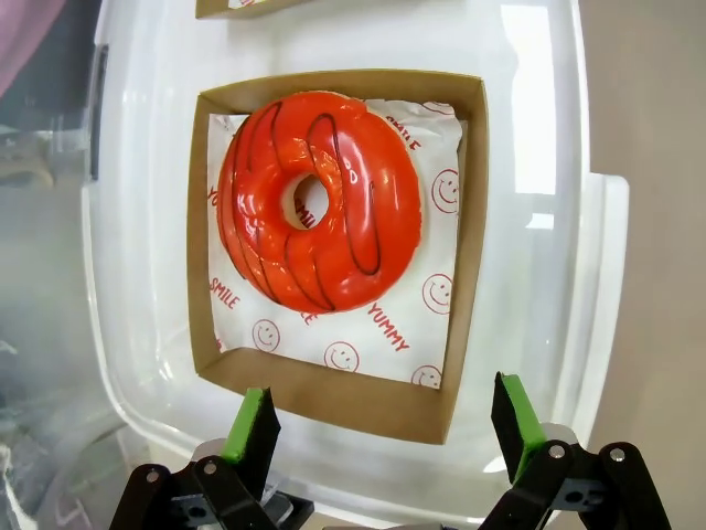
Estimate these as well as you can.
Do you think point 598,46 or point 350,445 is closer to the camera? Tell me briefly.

Between point 598,46 and point 350,445, the one more in the foreground is point 598,46.

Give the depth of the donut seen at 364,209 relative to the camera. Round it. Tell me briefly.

The donut seen at 364,209 sits 14 centimeters from the camera.

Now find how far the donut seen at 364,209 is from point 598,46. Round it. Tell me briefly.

The vector from point 598,46 to the donut seen at 364,209 has a length of 13 centimeters.

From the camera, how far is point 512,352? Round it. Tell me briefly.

The estimated depth of point 512,352 from the camera is 16 centimeters.

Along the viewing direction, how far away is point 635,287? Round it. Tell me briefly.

The z-distance from the camera to point 635,287 is 15 centimeters.

